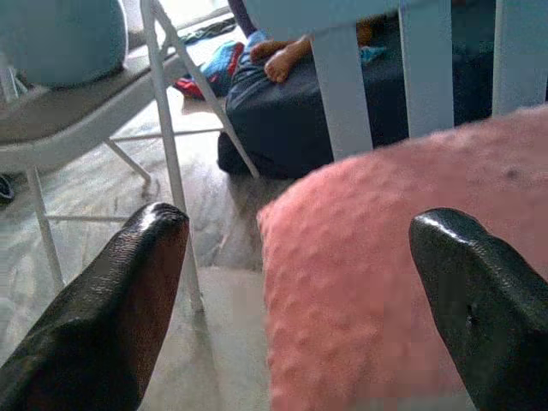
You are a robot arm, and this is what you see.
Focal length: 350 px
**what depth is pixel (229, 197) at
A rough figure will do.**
92 centimetres

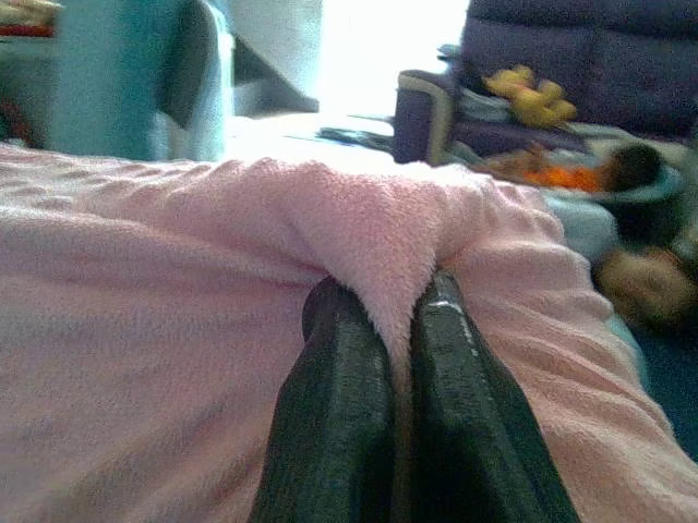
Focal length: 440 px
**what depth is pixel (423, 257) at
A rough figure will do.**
8 centimetres

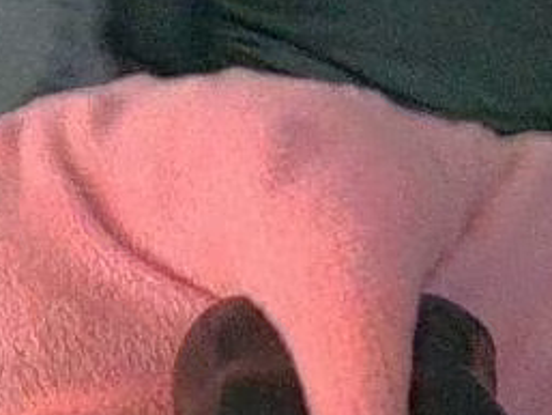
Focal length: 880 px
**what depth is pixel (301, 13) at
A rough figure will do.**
89 centimetres

